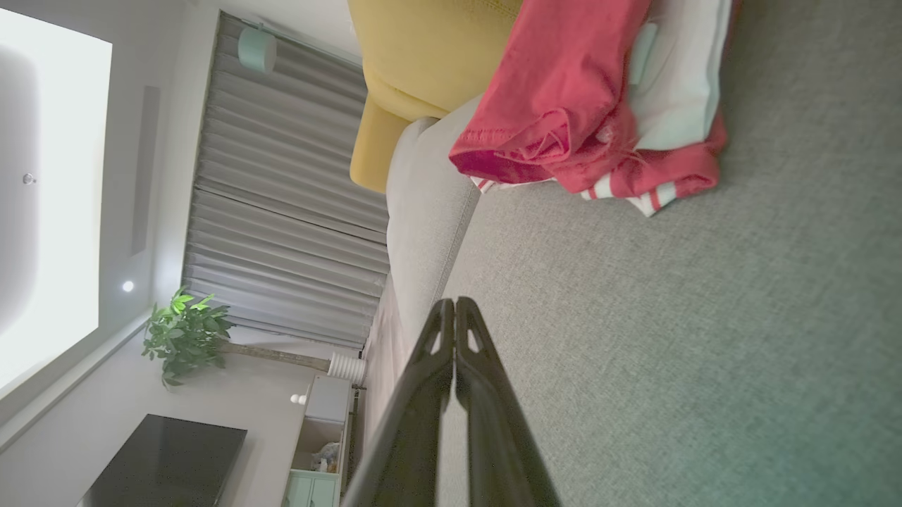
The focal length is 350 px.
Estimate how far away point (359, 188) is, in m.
3.586
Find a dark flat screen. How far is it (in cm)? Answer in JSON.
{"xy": [162, 458], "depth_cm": 225.3}
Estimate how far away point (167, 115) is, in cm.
304.4
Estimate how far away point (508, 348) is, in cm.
23.1
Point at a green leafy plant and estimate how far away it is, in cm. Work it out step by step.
Location: (184, 335)
Edges: (177, 385), (194, 303)
Span in pixels = √((194 − 177)² + (385 − 303)²) = 84 px
True span ≈ 73.1 cm
Distance = focal length × true span / span in pixels = 350 × 73.1 / 84 = 304.6 cm
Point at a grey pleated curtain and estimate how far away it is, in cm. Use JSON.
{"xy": [282, 210], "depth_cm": 354.9}
